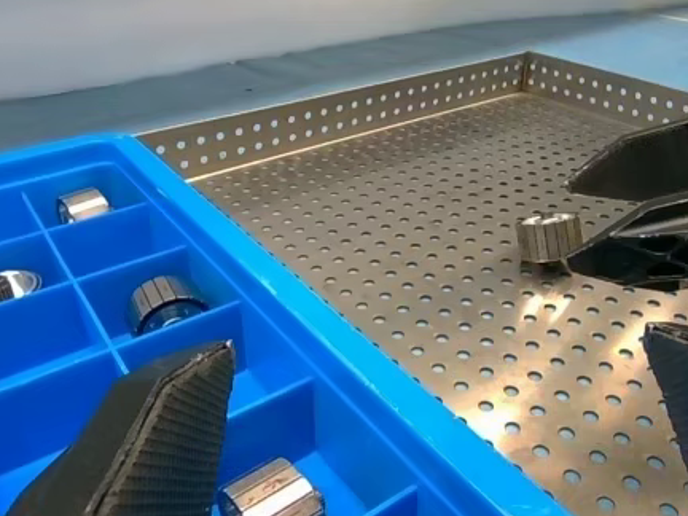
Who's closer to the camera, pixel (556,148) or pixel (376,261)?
pixel (376,261)

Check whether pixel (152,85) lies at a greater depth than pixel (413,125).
Yes

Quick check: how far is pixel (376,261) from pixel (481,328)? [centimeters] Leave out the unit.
8.1

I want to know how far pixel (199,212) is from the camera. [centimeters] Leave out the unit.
27.8

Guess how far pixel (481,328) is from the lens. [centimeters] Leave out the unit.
30.1

